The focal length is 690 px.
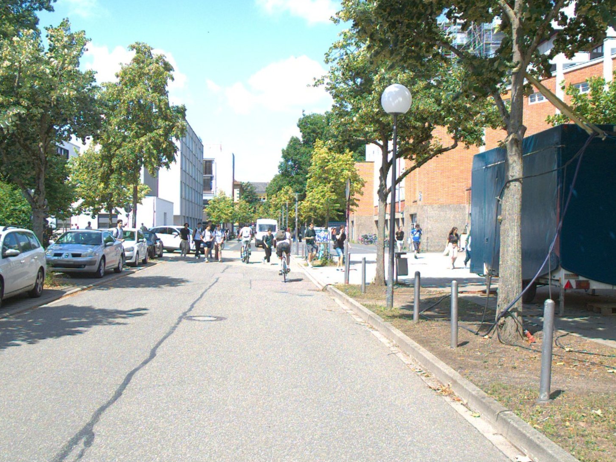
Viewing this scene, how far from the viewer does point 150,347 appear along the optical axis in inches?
355

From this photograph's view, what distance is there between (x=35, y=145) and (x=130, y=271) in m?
7.32

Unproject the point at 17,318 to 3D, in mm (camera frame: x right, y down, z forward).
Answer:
(-5038, 1450, 11734)

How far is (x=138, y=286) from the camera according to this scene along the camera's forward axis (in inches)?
727

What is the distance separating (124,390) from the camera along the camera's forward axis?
6.54 meters

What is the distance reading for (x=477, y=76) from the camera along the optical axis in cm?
953

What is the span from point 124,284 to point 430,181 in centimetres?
3131

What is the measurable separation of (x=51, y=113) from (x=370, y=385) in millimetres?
13144

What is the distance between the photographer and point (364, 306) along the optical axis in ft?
43.8

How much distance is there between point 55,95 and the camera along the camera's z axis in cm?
1569

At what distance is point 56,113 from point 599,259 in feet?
43.3

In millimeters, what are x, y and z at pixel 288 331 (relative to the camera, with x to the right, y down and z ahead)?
(-297, 1475, 10596)

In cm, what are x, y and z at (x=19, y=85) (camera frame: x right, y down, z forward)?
(-672, -324, 1580)

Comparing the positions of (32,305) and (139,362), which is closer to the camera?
(139,362)

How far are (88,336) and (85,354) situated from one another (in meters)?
1.46

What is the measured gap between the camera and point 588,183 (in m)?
11.5

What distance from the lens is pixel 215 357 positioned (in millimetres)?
8338

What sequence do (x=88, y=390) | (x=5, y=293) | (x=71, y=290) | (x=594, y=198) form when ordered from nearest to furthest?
(x=88, y=390) < (x=594, y=198) < (x=5, y=293) < (x=71, y=290)

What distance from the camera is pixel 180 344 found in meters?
9.21

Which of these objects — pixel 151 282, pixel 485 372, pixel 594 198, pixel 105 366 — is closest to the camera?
pixel 485 372

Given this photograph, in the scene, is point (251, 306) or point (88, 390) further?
point (251, 306)

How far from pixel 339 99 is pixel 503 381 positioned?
1288 centimetres

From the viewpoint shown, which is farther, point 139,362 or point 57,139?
point 57,139
